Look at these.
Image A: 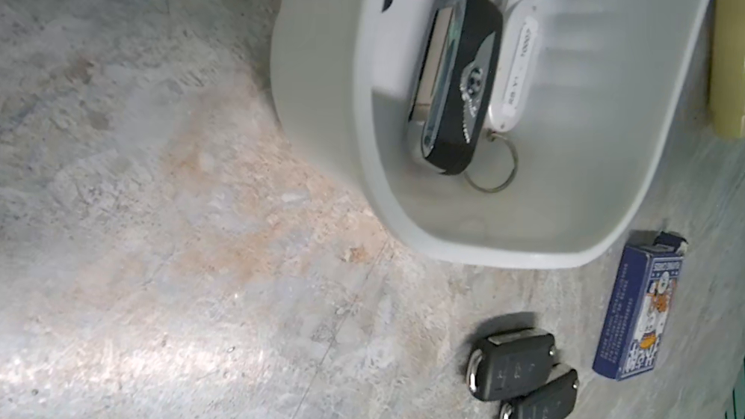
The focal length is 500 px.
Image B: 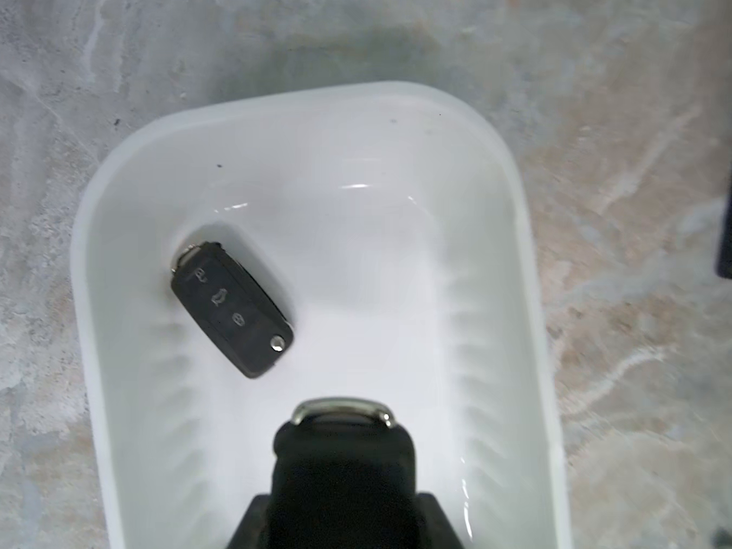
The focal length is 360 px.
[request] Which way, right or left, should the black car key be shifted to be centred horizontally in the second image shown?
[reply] right
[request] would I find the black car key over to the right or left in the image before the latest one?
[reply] right
